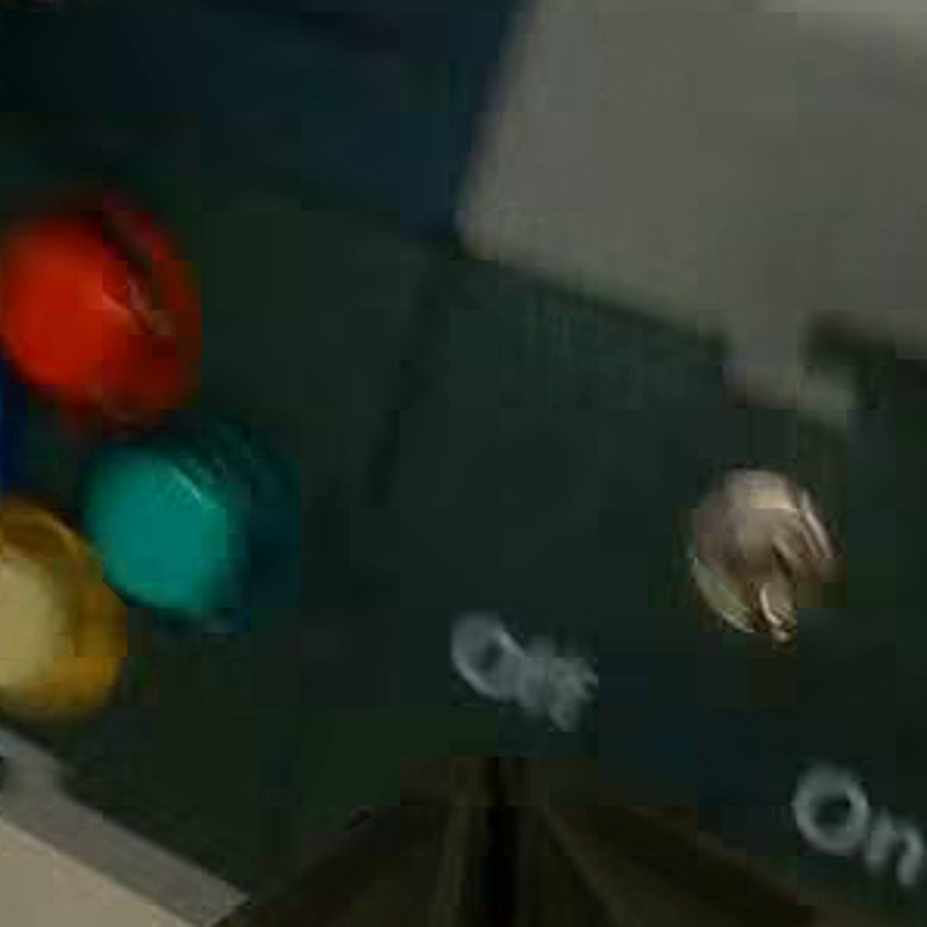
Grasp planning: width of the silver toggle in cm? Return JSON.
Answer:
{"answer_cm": 1.8}
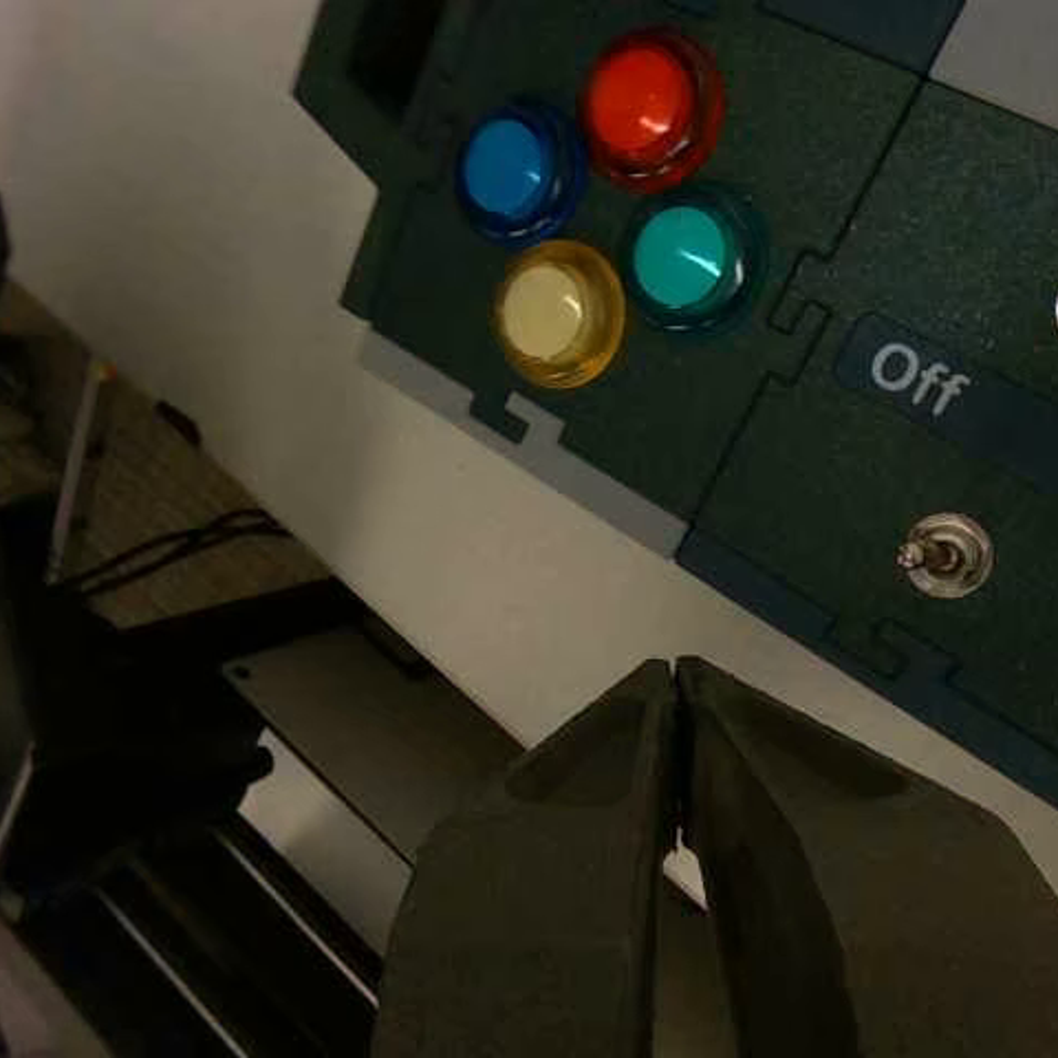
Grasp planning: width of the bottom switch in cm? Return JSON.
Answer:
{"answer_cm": 1.7}
